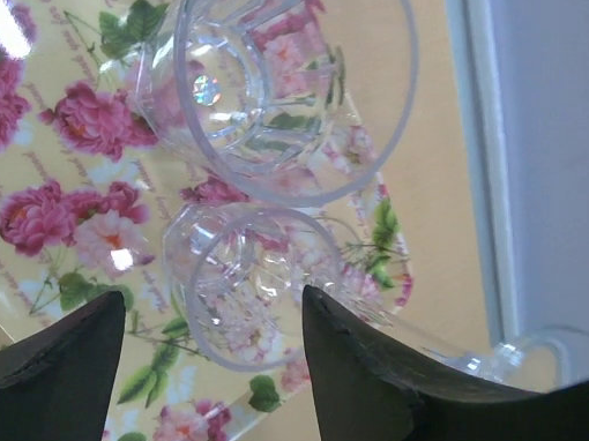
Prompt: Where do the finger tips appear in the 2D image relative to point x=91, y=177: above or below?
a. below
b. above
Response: a.

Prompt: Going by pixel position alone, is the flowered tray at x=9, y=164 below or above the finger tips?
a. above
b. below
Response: a.

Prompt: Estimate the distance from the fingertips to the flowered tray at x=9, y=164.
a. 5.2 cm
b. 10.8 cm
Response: b.

